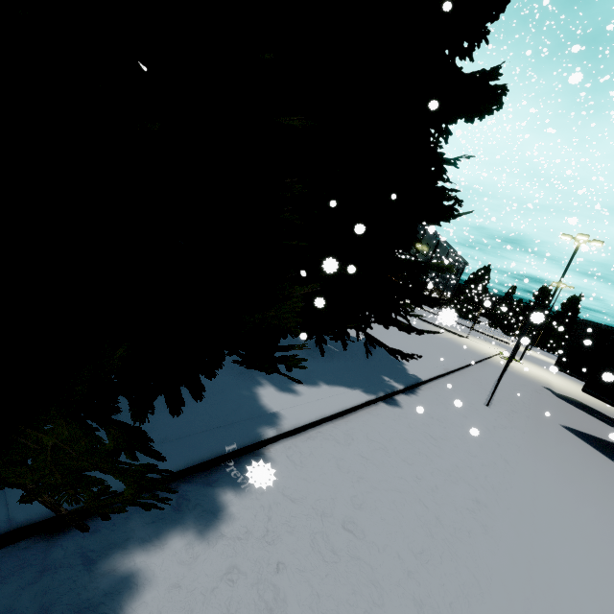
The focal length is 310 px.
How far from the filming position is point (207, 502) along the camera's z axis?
9.09 ft

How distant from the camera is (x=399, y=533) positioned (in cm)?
321

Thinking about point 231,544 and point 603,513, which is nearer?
point 231,544

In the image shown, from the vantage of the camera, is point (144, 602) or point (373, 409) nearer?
point (144, 602)

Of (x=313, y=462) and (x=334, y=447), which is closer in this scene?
(x=313, y=462)

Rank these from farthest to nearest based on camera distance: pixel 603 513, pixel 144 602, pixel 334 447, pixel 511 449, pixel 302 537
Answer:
1. pixel 511 449
2. pixel 603 513
3. pixel 334 447
4. pixel 302 537
5. pixel 144 602

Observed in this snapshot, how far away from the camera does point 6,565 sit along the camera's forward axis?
1874mm

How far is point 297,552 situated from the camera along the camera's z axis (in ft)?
8.57

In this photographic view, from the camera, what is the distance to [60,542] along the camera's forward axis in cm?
208

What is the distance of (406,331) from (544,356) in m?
49.5

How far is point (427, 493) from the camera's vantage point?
159 inches

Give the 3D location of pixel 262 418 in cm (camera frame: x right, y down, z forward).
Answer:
(-58, 145, 399)

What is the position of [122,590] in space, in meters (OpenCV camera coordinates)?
(-1.17, 1.80, 1.95)

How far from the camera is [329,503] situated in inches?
129

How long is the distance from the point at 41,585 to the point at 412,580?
9.20 ft

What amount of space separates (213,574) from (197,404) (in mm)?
1913

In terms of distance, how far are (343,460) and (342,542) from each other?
1.21 metres

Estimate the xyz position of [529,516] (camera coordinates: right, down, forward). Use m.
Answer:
(3.28, 3.10, 4.54)

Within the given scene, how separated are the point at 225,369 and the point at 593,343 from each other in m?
17.9

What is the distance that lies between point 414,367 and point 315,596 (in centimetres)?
815

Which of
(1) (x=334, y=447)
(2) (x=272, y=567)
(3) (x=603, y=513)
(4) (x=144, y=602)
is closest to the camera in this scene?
(4) (x=144, y=602)

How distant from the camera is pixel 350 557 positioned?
8.98ft

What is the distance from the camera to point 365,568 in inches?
106
